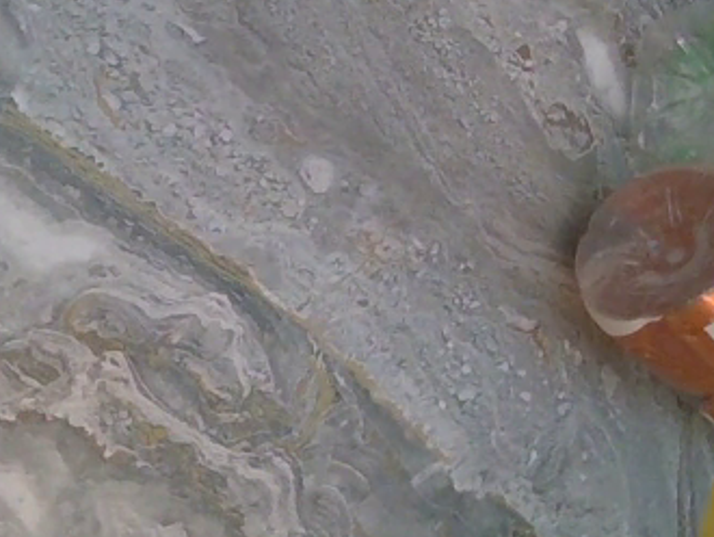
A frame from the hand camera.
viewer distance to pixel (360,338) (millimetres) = 249
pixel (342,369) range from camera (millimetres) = 247
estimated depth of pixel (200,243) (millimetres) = 225
